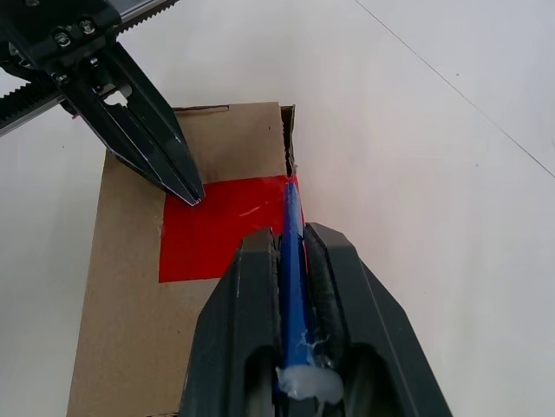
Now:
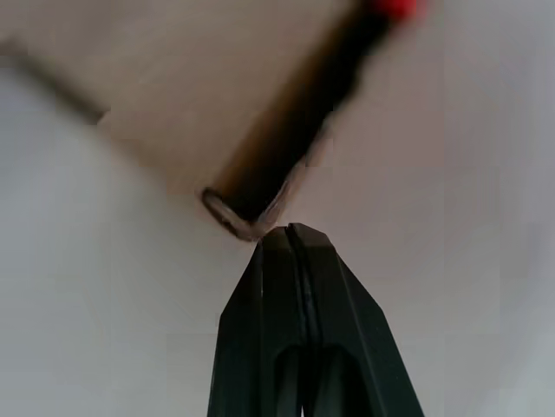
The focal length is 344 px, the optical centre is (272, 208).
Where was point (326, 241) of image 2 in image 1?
on the gripper
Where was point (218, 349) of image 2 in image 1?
on the gripper
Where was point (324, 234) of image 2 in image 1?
on the gripper
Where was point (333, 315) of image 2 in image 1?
on the gripper
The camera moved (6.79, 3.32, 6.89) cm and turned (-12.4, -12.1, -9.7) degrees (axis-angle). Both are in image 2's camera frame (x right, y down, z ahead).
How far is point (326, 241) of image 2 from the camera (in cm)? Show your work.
Match in image 1: it moves with the camera, so can't triangulate
Depth ~ 7.7 cm
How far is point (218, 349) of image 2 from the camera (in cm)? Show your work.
Match in image 1: it moves with the camera, so can't triangulate
Depth ~ 6.0 cm
